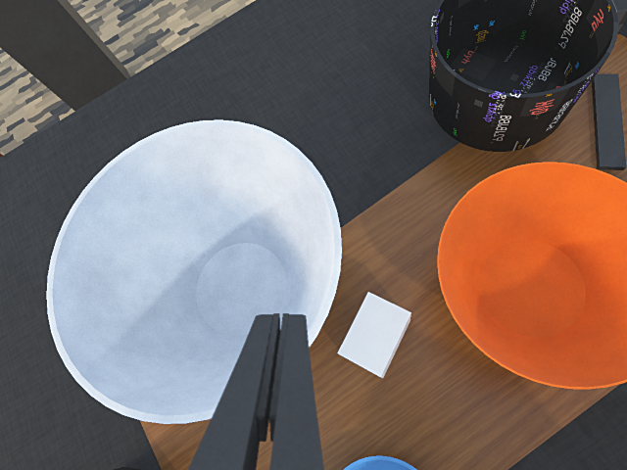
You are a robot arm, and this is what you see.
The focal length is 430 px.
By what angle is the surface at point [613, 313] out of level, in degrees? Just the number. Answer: 57
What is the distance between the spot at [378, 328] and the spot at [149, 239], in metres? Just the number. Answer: 0.191
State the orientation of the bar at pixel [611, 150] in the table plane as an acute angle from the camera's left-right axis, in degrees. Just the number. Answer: 82
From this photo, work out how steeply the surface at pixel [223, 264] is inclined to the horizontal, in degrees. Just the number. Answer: 0
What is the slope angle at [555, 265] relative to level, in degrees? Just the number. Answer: 0
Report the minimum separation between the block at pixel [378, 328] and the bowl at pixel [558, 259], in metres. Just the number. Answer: 0.028
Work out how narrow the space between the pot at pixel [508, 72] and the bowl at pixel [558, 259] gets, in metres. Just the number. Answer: 0.044
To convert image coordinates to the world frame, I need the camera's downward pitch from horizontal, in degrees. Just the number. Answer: 68
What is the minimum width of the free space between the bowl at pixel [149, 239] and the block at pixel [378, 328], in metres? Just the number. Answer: 0.027
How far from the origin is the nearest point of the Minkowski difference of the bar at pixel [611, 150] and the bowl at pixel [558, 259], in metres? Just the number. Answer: 0.066
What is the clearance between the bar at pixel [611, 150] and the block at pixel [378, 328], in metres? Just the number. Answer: 0.191
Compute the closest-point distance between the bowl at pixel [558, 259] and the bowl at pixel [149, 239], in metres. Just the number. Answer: 0.063
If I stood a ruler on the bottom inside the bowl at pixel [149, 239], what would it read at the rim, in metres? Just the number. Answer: 0.098
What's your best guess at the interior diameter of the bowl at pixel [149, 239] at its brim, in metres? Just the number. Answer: 0.186
